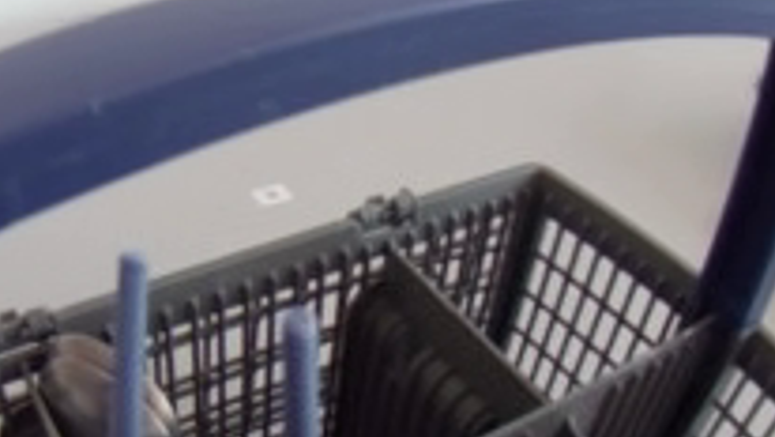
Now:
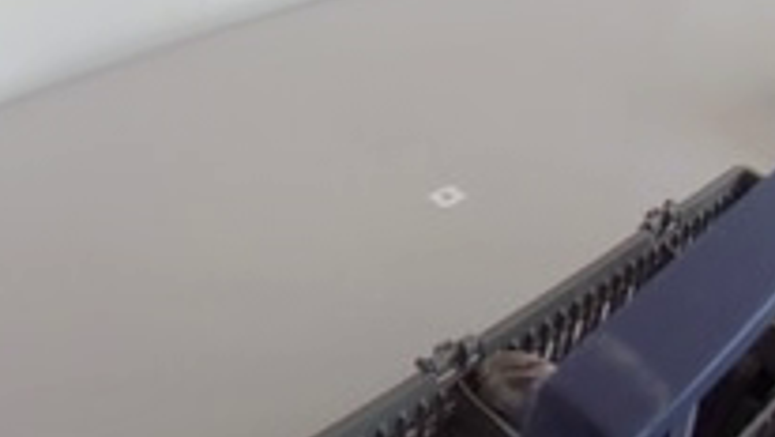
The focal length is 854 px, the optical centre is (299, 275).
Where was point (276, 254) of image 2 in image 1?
[66, 231]
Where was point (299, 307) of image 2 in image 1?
[65, 288]
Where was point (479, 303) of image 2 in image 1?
hidden
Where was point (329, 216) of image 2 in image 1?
[137, 201]
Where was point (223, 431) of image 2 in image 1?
out of view
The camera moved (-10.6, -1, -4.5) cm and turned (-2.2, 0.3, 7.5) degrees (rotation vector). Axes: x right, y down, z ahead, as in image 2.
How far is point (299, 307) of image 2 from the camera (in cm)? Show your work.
Match in image 1: (65, 288)
Lens distortion: small
Without the rotation = (65, 288) rotated by (2.2, -0.3, -7.5) degrees = (62, 286)
Disparity in x = 62 - 299 = -237 px
Pixels from centre = 62 - 299 = -237 px
Depth = (focal length * move right - pixels from centre * move ahead) / disparity = (854 * (-10.6) - (-237) * (-4.5)) / (-237) = (-9052.4 - 1066.5) / (-237) = -10118.9 / (-237) = 42.7 cm
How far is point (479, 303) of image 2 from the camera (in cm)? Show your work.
Match in image 1: hidden, so can't triangulate
Estimated depth ~ 41.5 cm
